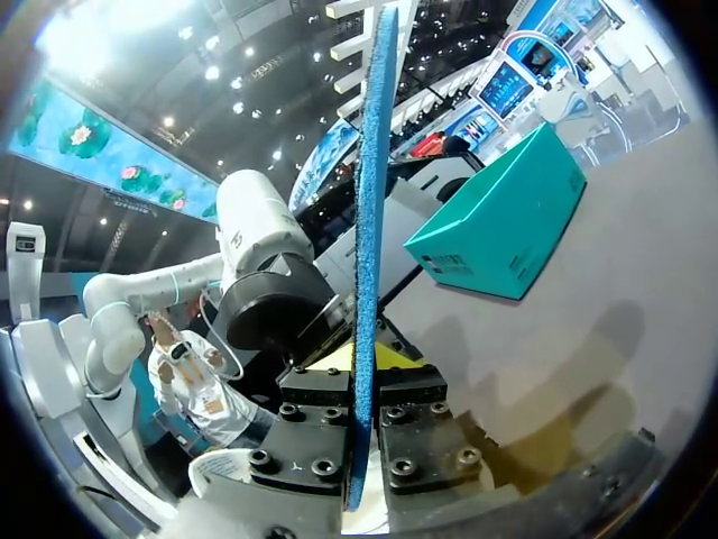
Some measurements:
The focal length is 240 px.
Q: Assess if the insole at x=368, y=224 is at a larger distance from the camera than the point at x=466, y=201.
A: Nope
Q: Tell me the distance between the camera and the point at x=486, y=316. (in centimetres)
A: 31.8 cm
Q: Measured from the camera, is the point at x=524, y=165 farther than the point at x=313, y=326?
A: Yep
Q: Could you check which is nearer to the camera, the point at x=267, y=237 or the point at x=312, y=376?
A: The point at x=312, y=376
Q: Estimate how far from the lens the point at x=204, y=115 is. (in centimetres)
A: 391.3 cm
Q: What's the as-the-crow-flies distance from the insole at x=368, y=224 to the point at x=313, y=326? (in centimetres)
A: 14.2 cm
